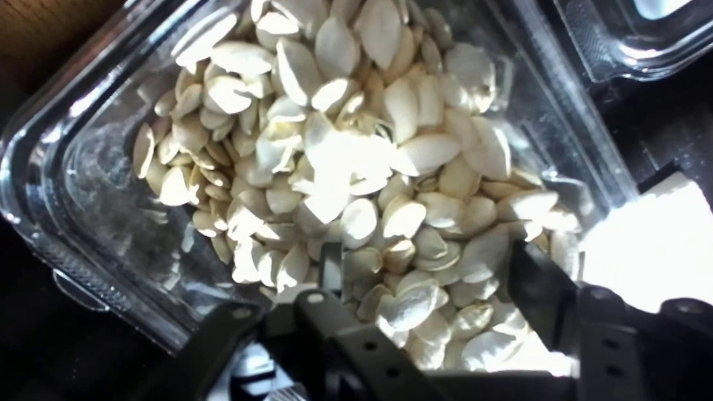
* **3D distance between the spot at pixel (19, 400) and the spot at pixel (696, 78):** 35.3 cm
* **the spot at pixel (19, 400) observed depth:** 23.4 cm
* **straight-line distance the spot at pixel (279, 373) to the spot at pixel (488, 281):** 8.2 cm
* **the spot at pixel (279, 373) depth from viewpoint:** 11.5 cm
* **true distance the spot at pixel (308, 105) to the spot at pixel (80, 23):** 9.6 cm
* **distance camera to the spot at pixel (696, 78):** 19.9 cm
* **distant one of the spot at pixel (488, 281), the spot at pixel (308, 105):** the spot at pixel (488, 281)
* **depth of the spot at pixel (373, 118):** 14.1 cm
